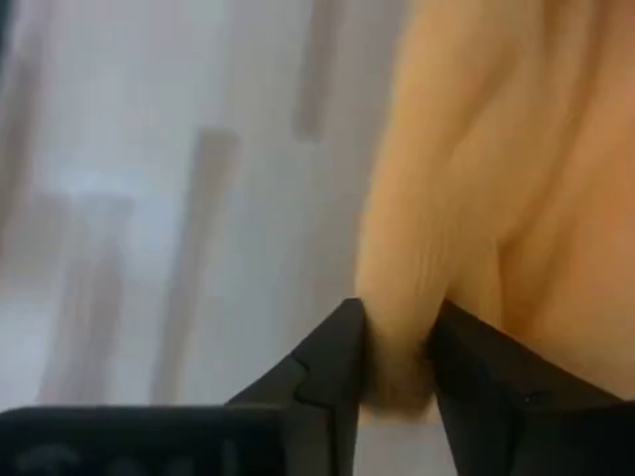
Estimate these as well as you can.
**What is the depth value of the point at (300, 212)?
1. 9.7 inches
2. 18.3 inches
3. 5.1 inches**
3.

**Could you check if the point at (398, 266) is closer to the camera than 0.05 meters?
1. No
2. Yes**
1.

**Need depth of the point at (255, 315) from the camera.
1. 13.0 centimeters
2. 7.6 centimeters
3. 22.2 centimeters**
1.

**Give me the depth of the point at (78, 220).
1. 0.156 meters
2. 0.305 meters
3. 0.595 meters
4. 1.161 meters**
1.

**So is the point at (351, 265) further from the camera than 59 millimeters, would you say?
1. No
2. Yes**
2.

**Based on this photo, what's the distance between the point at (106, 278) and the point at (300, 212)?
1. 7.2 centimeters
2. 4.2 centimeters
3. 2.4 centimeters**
1.

